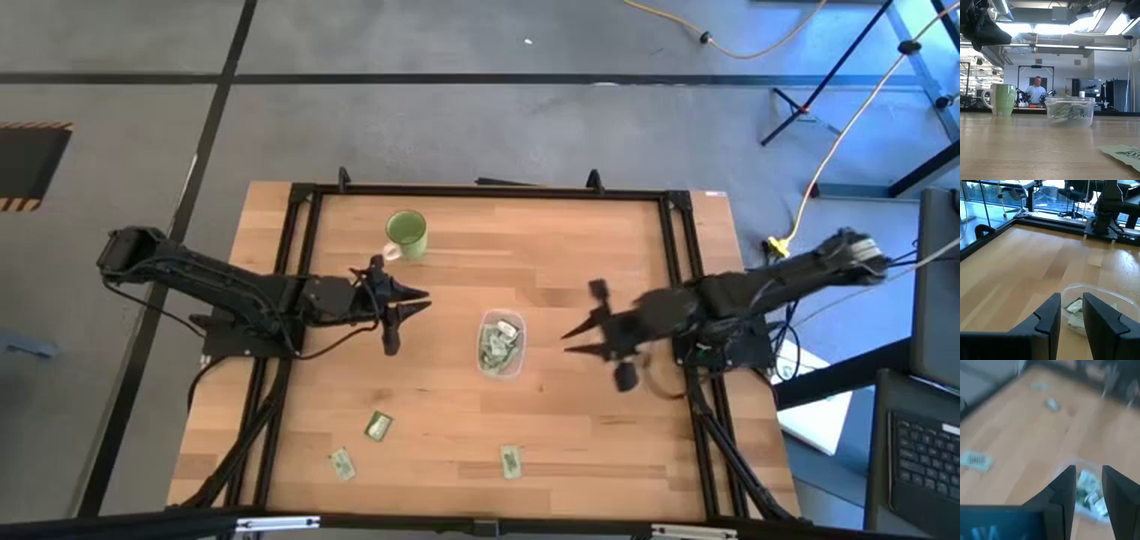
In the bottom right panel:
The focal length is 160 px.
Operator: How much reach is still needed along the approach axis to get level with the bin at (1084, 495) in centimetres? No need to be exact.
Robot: 17 centimeters
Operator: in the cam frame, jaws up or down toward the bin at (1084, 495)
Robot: down
